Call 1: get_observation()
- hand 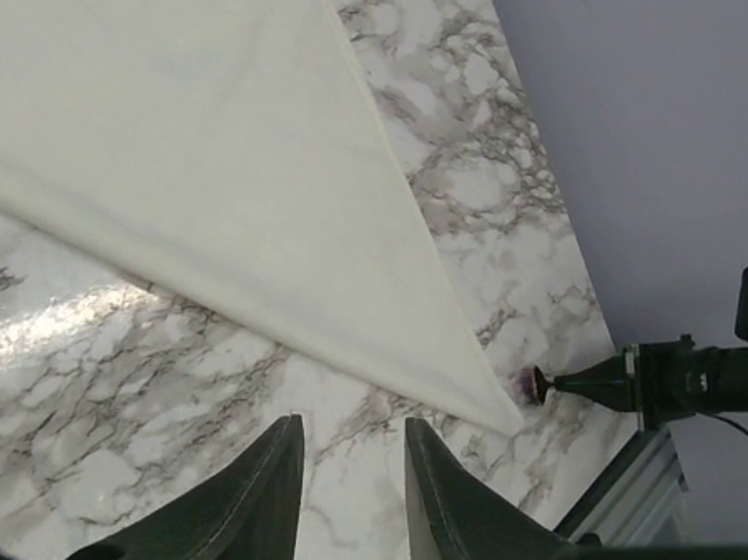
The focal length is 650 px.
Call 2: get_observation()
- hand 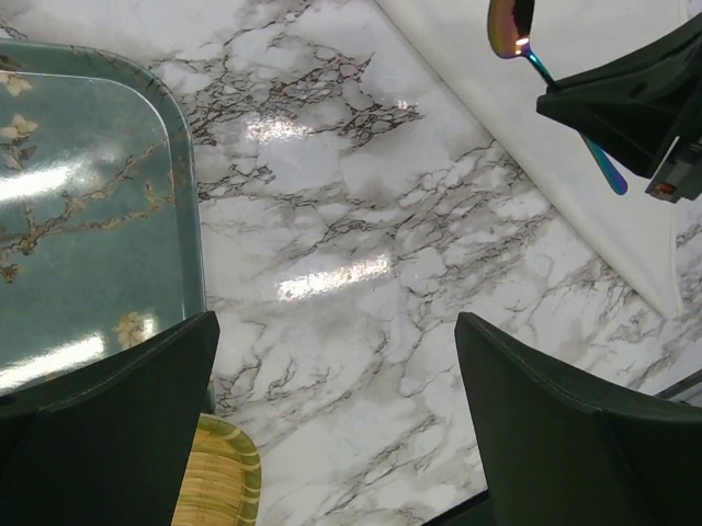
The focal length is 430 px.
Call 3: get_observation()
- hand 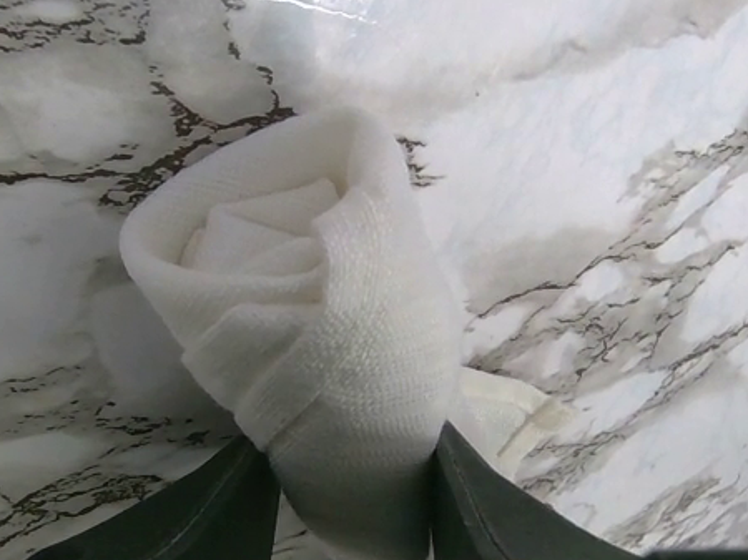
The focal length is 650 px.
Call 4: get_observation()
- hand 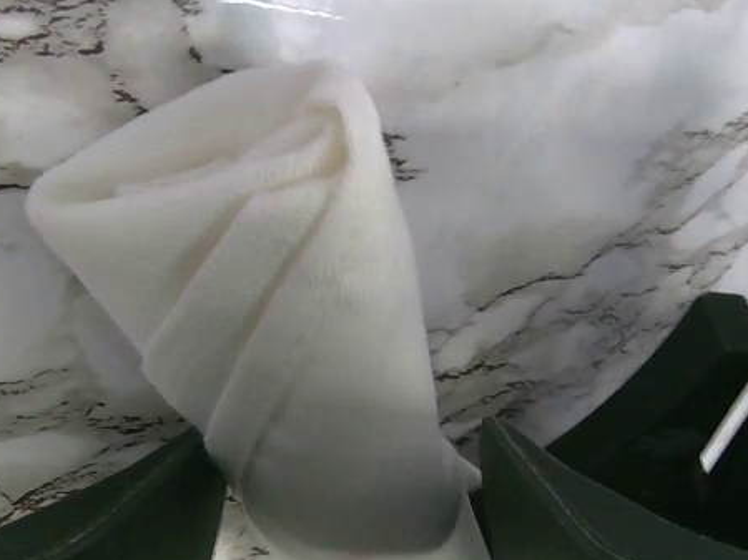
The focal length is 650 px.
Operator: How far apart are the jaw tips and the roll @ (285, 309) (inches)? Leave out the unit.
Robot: 1.8
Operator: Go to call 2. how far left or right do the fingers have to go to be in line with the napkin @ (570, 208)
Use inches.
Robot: right: 8.4
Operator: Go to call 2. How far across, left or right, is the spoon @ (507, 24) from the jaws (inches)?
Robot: right: 3.3
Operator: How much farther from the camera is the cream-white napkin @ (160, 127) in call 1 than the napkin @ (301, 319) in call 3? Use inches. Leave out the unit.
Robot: 11.9
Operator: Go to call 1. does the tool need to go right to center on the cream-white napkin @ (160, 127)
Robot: No.
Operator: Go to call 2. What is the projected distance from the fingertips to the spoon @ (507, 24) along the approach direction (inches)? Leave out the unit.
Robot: 6.0
